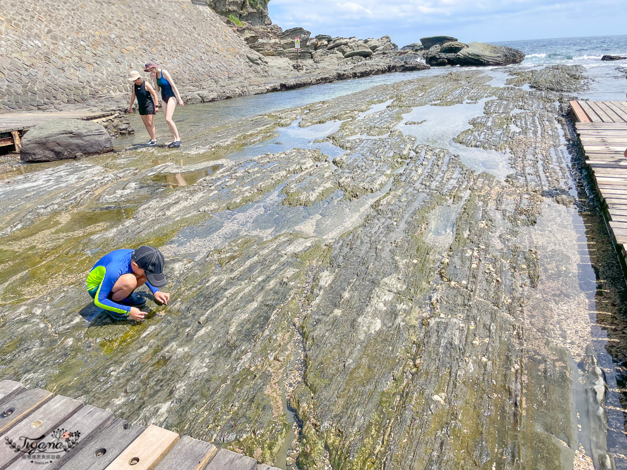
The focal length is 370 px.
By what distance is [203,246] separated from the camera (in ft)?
18.1

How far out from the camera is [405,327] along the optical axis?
3.79 m

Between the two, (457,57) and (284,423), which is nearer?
(284,423)

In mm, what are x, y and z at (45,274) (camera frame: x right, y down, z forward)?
(-3535, 521, 4880)

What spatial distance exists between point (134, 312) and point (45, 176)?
6632 mm

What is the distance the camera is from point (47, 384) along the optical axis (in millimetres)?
3303

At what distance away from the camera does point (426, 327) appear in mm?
3767

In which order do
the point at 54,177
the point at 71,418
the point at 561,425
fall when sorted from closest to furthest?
the point at 71,418
the point at 561,425
the point at 54,177

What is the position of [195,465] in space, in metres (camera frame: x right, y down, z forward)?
(-0.65, 1.28, 2.05)

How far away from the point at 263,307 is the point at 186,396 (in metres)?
1.27

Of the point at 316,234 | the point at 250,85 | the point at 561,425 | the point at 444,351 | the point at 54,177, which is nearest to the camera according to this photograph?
the point at 561,425

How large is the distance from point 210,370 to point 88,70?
20009 mm

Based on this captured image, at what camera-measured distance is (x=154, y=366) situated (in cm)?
346

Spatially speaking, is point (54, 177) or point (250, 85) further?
point (250, 85)

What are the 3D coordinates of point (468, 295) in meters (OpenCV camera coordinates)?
(1.76, 0.69, 4.20)

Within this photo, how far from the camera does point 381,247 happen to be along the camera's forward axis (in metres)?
5.25

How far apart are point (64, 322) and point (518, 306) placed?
4931 millimetres

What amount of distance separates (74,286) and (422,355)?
4.20 metres

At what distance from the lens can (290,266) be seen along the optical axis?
16.2ft

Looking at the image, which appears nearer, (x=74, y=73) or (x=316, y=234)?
(x=316, y=234)

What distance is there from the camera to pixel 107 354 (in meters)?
3.62

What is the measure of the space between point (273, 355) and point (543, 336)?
8.64ft

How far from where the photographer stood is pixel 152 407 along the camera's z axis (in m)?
3.07
